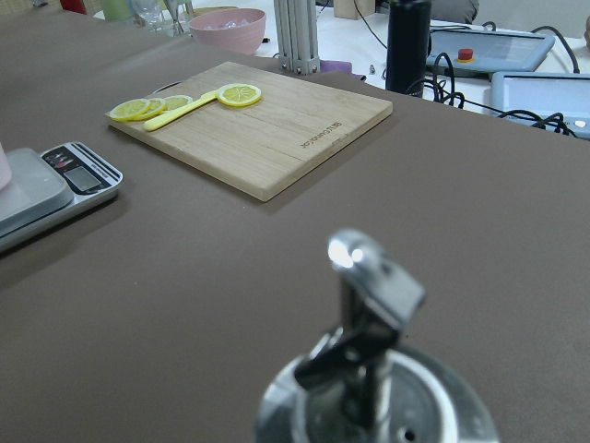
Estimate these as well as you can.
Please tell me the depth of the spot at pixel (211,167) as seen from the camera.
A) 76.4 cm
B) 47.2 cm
B
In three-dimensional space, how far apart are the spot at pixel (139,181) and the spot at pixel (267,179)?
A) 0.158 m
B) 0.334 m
A
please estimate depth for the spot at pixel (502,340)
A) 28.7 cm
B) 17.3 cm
A
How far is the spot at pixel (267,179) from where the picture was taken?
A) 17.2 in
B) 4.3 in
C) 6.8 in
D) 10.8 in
A
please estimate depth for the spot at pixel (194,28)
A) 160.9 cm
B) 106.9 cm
B
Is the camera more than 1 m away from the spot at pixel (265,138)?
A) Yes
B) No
B
